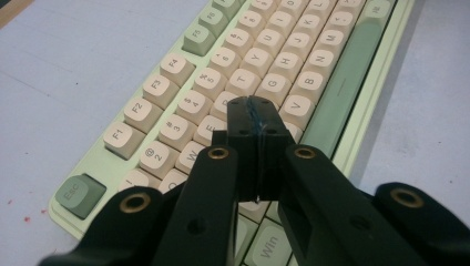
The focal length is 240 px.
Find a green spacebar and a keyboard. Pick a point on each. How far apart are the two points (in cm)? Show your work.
Green spacebar: pixel (324, 130), depth ≈ 12.9 cm
Keyboard: pixel (300, 52), depth ≈ 15.4 cm
Offset in the image plane ≈ 5.0 cm
Depth offset = 15.4 − 12.9 = 2.5 cm
Straight-line distance = √(offset in the image plane² + depth offset²) = √(5.0² + 2.5²) = 5.6 cm
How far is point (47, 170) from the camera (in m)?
0.182
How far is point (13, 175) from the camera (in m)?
0.185
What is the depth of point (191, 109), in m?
0.142
